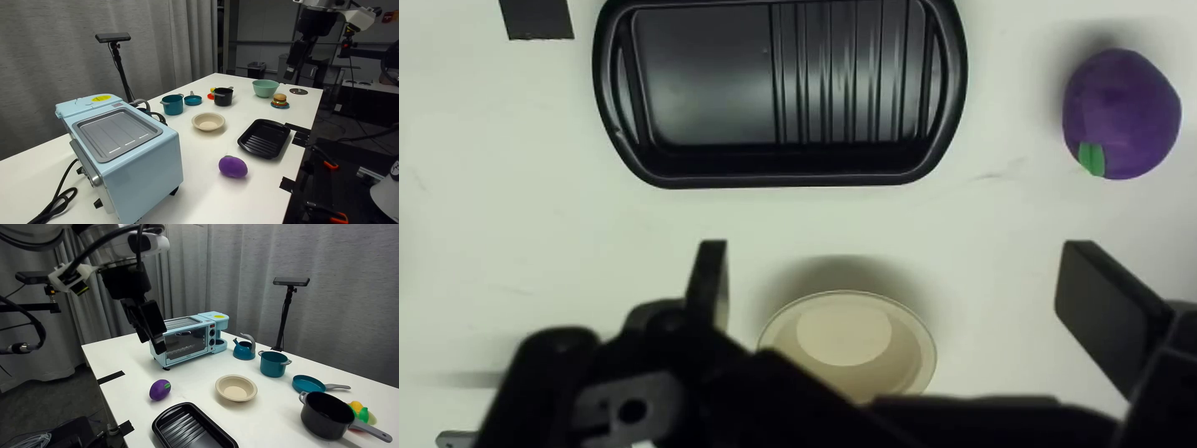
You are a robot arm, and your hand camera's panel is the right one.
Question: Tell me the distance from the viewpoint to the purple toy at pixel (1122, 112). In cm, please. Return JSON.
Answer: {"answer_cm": 39.2}

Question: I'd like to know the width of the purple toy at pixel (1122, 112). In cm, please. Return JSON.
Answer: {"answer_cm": 8.2}

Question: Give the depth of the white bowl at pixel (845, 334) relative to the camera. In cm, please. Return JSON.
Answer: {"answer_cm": 57.4}

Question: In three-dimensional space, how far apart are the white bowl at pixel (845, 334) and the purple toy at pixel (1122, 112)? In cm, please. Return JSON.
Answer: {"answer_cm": 30.3}

